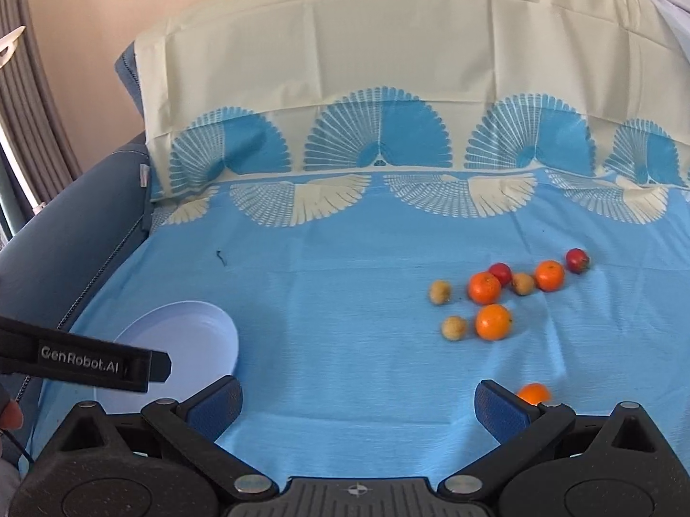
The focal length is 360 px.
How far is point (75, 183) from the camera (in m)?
0.477
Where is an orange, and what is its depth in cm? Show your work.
Location: (494, 320)
Opposite edges: (493, 304), (493, 340)
Apparent size = 340 - 304 = 36 px
Physical size ≈ 3.6 cm
Distance from the camera = focal length * physical size / apparent size = 360 * 3.6 / 36 = 36.0 cm
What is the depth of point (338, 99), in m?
0.546
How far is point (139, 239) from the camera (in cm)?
60.1
